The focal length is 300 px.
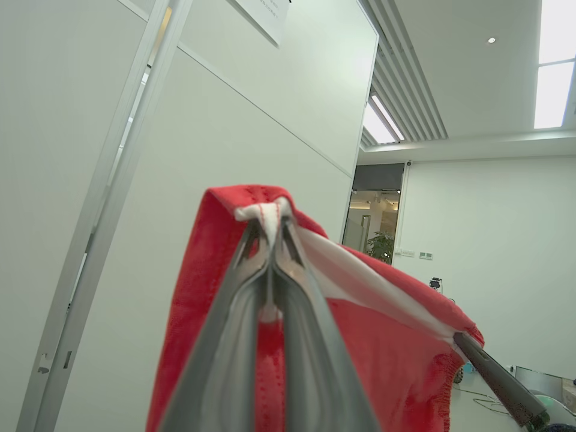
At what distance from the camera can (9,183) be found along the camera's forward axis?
1.423 feet

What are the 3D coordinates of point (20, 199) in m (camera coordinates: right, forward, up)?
(-0.458, 0.447, 0.027)

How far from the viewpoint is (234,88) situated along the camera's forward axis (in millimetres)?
816

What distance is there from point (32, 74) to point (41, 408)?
2.005 feet

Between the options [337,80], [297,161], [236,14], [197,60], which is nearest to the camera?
[197,60]

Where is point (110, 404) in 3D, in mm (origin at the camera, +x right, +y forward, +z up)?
(-382, 595, -409)

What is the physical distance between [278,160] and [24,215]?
703mm

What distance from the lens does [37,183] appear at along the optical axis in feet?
1.527

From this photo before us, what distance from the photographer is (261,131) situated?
3.010 ft

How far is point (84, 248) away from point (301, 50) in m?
0.959

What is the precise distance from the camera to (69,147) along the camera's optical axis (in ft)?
1.651

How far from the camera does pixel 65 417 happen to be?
20.71 inches

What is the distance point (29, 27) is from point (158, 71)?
0.805 ft

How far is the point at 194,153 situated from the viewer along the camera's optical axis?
2.382ft

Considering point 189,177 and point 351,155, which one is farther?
point 351,155

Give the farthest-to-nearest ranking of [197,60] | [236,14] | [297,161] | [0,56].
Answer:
[297,161] → [236,14] → [197,60] → [0,56]

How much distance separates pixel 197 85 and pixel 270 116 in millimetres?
288

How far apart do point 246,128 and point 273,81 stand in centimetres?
21.1

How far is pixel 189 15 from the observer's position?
2.255 ft

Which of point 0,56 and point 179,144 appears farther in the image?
point 179,144

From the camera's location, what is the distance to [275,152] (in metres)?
0.974

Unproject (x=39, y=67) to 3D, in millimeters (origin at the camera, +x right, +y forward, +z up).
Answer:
(-436, 453, 262)

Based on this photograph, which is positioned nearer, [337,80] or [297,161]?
[297,161]
